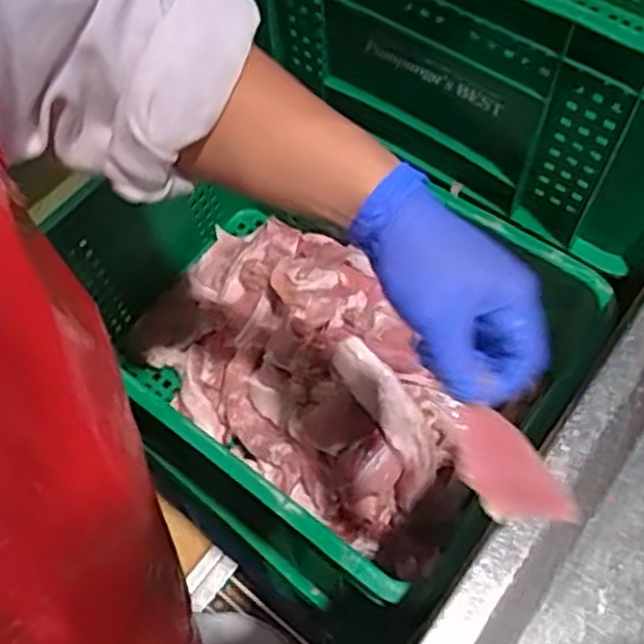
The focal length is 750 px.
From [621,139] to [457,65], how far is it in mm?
155

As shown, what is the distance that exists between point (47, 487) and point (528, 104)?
50.8cm

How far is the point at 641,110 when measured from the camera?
1.835 ft

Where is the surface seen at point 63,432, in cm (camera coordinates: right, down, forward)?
(-10.9, 4.6, 32.1)

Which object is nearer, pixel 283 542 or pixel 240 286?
pixel 283 542

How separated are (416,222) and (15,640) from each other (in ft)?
0.892

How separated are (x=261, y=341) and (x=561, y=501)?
20.34 inches

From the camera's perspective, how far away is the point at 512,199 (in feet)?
2.397

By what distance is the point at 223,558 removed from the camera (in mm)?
1385

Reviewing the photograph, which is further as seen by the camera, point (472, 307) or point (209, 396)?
point (209, 396)

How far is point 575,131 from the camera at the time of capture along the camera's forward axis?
636 mm

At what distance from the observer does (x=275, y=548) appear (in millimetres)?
853

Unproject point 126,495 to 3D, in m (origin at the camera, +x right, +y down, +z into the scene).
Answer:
(-0.106, 0.093, 0.413)

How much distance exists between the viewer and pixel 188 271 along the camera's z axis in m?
1.012

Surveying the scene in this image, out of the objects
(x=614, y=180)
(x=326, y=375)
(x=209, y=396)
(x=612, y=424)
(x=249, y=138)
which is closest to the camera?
(x=249, y=138)

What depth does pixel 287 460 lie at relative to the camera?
829mm

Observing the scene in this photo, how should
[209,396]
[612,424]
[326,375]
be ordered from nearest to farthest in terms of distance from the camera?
1. [612,424]
2. [326,375]
3. [209,396]

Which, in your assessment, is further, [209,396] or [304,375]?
[209,396]

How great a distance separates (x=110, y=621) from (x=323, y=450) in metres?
0.408

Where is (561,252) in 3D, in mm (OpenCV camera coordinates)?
(234, -69, 732)

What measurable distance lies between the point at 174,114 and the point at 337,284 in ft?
1.485

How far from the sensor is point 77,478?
0.341 m

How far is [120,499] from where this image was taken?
40.3 cm
